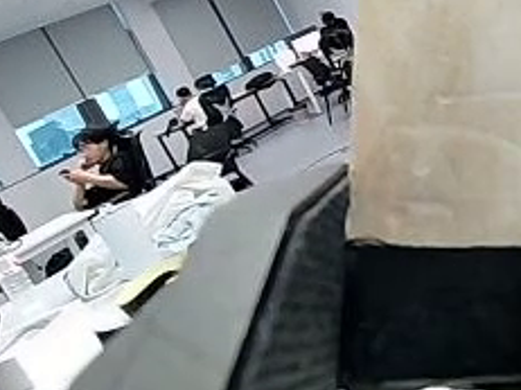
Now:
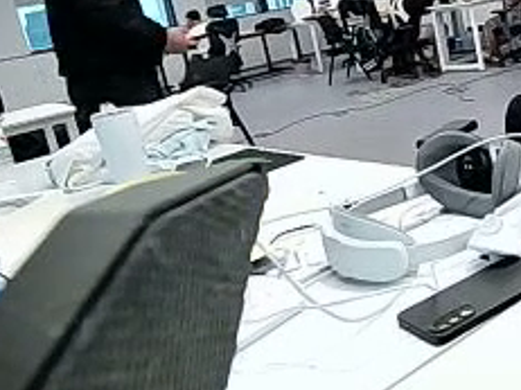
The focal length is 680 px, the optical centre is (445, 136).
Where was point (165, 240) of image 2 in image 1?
on the gripper
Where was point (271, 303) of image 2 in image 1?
hidden
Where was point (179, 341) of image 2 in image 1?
on the gripper
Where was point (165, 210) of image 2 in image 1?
on the gripper
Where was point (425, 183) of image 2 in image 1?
hidden
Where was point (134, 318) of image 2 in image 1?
on the gripper
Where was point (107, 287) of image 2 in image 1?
on the gripper
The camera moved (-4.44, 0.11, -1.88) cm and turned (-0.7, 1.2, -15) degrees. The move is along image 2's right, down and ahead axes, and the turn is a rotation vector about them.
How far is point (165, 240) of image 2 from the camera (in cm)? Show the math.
In image 1: it moves with the camera, so can't triangulate
Depth by eye ≈ 6.9 cm
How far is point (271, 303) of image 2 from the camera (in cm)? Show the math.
In image 1: hidden, so can't triangulate
Depth by eye ≈ 73.1 cm
